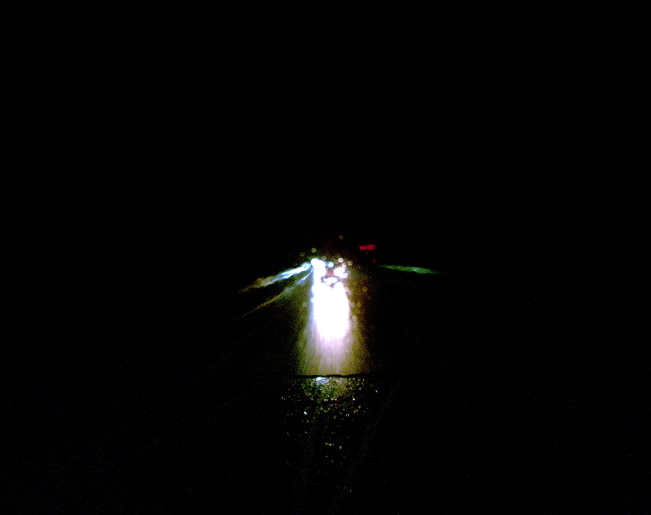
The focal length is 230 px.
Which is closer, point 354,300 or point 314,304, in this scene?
point 314,304

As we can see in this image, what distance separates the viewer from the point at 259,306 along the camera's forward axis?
8.36 metres

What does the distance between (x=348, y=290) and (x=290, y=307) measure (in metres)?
4.49

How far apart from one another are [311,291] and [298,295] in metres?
1.44

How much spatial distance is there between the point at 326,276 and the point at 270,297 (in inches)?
259

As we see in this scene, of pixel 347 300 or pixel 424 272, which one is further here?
pixel 424 272

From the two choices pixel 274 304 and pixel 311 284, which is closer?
pixel 274 304

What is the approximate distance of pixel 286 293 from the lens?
11507 mm

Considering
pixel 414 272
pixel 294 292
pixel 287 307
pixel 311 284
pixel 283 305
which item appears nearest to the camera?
pixel 287 307

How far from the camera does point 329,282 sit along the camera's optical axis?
660 inches

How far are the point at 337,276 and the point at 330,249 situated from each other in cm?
221

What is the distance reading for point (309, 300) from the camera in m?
9.48

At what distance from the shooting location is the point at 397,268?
21.4m

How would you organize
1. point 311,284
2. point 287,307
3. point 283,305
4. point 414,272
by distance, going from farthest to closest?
1. point 414,272
2. point 311,284
3. point 283,305
4. point 287,307

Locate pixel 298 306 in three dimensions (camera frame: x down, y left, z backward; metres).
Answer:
(1.70, 1.04, -8.48)

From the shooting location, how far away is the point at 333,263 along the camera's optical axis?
58.2 feet

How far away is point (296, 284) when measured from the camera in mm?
15270

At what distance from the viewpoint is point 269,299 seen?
32.5 feet

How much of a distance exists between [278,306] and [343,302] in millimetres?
2507

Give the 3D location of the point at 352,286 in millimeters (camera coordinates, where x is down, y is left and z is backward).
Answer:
(1572, -1537, -13851)

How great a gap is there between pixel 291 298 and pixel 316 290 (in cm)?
272

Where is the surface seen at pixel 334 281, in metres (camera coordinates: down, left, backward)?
(1.63, -0.59, -17.70)

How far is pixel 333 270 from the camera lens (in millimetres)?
17760
